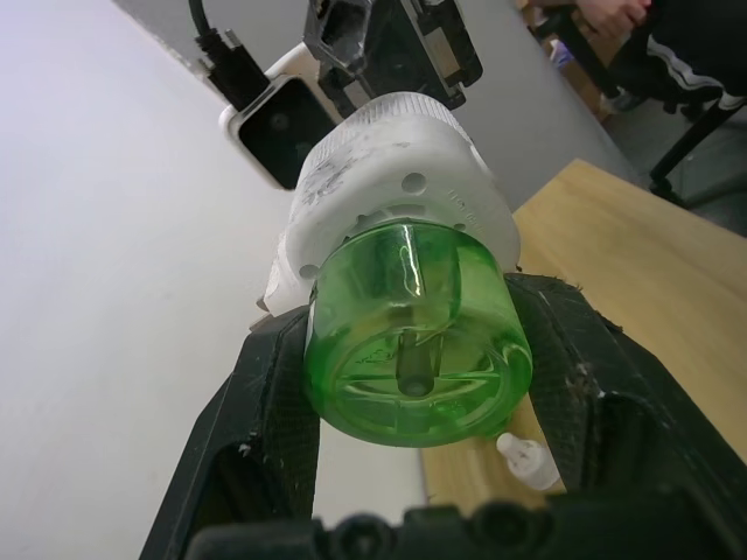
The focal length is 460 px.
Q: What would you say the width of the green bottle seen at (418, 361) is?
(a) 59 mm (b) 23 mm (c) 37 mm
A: (c)
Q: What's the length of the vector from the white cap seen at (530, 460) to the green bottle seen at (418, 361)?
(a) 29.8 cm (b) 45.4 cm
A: (a)
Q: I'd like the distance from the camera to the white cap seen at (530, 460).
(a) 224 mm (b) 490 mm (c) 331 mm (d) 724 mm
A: (c)
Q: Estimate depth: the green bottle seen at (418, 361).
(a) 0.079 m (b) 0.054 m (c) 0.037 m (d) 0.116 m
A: (a)
